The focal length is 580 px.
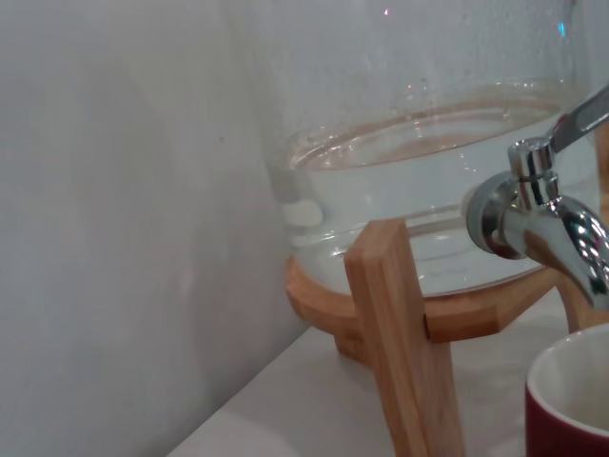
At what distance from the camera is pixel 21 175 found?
284mm

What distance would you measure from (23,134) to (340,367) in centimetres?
23.6

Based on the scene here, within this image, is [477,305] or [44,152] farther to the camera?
[44,152]

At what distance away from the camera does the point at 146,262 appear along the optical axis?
0.34 m

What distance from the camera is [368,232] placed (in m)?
0.21

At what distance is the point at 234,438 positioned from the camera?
1.137 feet

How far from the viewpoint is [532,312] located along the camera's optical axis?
38.9 cm

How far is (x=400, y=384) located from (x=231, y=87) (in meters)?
0.25

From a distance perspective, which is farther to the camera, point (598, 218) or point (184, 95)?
point (184, 95)

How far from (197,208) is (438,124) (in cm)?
17.2

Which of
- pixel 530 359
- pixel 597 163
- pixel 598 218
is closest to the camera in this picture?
pixel 598 218

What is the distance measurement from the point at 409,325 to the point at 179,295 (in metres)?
0.19

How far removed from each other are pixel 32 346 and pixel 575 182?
26.3 centimetres

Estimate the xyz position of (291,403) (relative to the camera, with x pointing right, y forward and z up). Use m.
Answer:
(-0.004, 0.363, -0.107)

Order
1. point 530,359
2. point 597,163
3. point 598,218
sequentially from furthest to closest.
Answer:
1. point 530,359
2. point 597,163
3. point 598,218

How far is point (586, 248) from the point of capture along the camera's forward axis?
7.25 inches

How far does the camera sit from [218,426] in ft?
1.19

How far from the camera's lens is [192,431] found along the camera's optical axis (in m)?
0.37

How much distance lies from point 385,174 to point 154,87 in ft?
0.59

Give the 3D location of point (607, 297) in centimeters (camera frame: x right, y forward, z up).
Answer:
(9.5, 18.0, -2.0)

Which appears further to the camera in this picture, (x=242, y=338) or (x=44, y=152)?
(x=242, y=338)

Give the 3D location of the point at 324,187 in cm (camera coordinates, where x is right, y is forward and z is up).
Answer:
(1.1, 23.5, 1.8)

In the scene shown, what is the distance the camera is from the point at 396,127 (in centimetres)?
27.8
